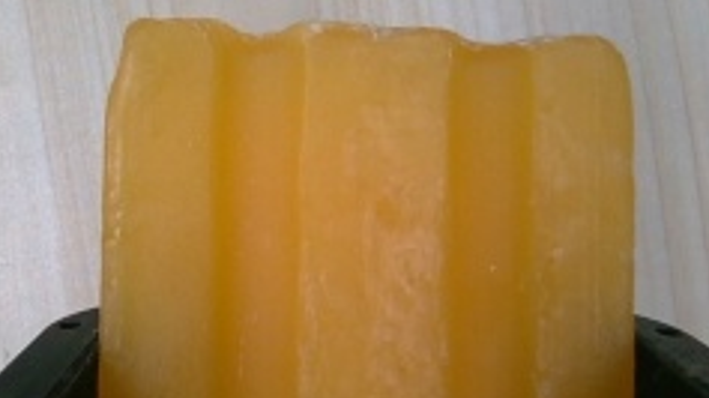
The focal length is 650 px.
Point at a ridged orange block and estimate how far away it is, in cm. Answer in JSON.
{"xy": [366, 333], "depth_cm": 7.5}
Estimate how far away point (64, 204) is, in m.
0.168
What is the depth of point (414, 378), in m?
0.075
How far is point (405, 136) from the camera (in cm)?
7.6
